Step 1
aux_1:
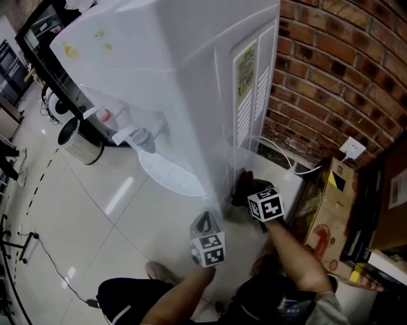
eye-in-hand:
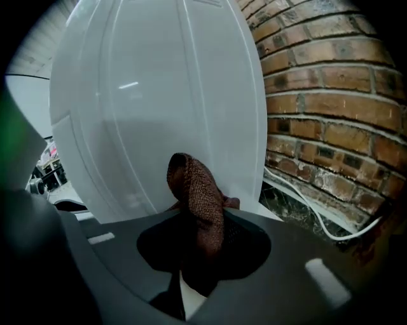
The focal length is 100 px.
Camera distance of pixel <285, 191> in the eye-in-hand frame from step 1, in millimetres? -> 247 millimeters.
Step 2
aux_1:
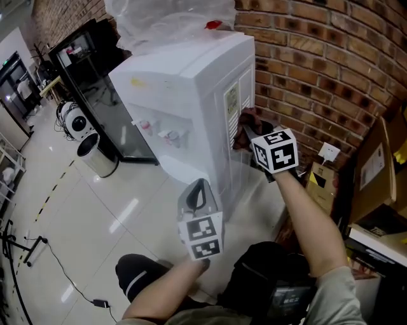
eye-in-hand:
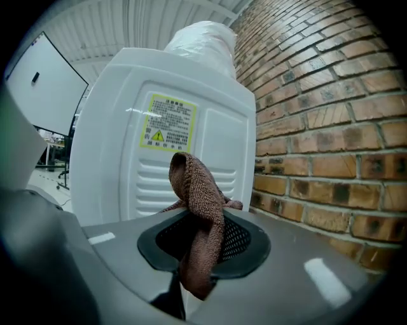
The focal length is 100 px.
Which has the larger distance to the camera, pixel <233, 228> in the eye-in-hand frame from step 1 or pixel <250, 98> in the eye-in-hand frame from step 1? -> Pixel <250, 98> in the eye-in-hand frame from step 1.
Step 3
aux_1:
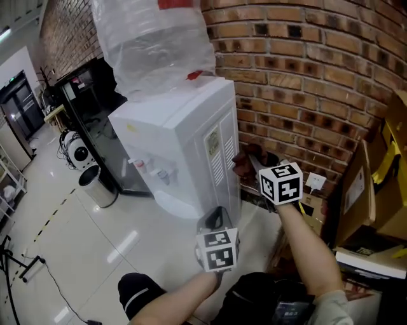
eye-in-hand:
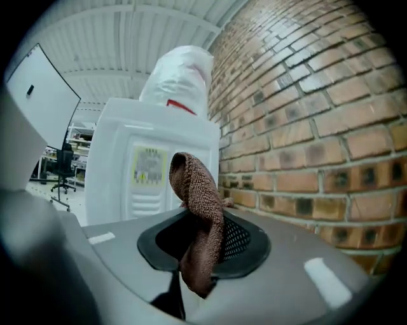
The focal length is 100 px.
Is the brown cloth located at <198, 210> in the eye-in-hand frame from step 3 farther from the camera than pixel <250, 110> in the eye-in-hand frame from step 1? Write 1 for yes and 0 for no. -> 0
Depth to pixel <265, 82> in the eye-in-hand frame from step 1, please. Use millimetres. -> 213 millimeters.
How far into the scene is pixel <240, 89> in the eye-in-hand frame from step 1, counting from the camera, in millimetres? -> 101 millimeters.
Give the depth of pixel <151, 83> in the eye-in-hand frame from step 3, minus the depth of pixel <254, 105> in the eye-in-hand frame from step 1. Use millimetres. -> 116 millimeters.
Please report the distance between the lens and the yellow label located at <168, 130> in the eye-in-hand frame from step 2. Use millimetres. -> 105 millimeters.
